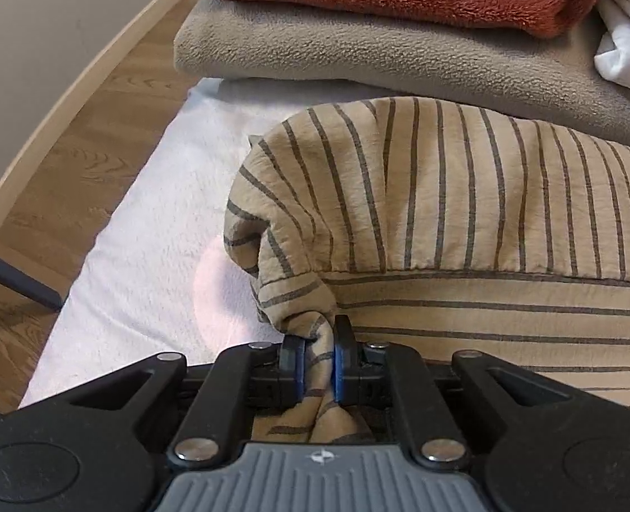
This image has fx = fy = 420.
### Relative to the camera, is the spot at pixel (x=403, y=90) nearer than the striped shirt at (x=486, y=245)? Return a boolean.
False

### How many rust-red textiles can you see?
Just one.

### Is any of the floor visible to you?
Yes, on the left.

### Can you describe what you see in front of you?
My black gripper is pinching a tan piece of fabric with dark stripes over a white cloth-covered surface, with folded grey-tan and rust-red textiles behind it and a wood floor to the left.

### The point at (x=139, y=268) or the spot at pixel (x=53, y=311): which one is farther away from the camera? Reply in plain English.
Of the point at (x=139, y=268) and the spot at pixel (x=53, y=311), the more remote from the camera is the spot at pixel (x=53, y=311).

